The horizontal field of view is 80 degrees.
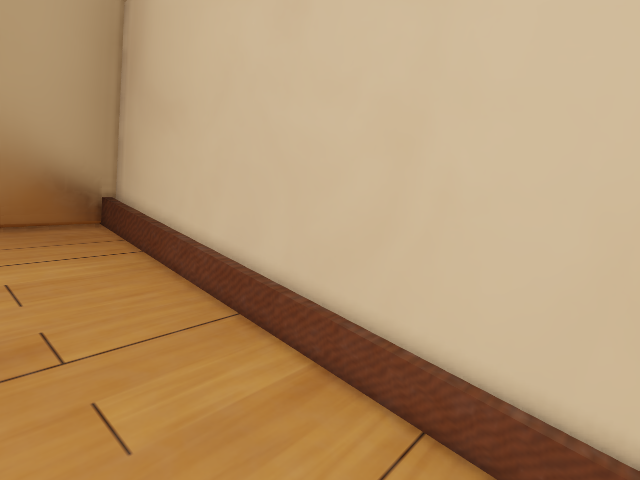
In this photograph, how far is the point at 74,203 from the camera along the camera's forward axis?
1399mm

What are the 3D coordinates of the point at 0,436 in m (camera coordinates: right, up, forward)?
(-0.433, -0.267, 0.519)

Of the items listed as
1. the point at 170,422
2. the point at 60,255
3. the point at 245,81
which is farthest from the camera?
the point at 60,255

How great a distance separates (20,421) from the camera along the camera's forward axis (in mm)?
548

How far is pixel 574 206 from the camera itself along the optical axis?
0.55 m

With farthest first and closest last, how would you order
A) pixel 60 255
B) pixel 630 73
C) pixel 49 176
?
1. pixel 49 176
2. pixel 60 255
3. pixel 630 73

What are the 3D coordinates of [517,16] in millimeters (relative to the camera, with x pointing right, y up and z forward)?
(297, 336, 575)

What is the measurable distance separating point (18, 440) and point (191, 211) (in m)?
0.75

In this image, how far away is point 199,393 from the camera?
26.37 inches

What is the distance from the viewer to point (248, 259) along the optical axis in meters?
1.02

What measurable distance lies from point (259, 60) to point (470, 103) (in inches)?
21.35

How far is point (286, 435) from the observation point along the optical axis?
612 millimetres

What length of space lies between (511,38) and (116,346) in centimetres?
88.4

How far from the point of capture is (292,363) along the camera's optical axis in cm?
80.9

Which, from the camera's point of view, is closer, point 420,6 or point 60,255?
point 420,6

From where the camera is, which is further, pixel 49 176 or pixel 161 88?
pixel 49 176

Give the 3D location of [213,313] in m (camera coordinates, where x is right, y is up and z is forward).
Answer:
(-0.267, -0.184, 0.959)

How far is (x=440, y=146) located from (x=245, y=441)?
1.893 feet

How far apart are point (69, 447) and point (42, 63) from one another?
1.22 metres

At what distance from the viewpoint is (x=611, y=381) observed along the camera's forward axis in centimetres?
53.8

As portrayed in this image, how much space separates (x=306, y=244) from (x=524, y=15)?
57.4cm

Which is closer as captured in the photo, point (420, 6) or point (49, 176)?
point (420, 6)

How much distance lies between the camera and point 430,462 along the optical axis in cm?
61.0
